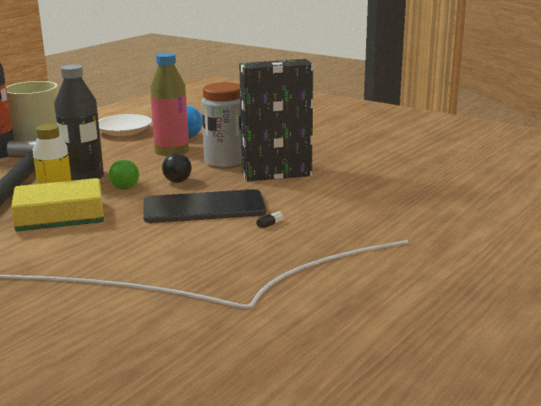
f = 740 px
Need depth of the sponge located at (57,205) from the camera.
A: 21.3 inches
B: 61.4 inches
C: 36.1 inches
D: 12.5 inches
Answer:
C
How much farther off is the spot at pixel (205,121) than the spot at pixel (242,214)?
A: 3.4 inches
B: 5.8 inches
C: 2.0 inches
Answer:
B
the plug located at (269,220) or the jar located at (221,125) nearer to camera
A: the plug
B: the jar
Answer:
A
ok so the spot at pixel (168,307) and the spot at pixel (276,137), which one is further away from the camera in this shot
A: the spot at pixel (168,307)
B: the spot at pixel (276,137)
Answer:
B
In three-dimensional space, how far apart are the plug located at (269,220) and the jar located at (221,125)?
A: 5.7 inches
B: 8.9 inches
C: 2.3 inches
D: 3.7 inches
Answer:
B
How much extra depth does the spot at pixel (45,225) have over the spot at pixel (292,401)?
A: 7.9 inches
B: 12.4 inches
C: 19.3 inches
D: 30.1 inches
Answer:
B
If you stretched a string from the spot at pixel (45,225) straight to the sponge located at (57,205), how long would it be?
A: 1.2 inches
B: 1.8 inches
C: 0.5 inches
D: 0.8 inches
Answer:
A
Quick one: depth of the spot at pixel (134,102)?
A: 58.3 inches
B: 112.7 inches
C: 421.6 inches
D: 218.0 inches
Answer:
A
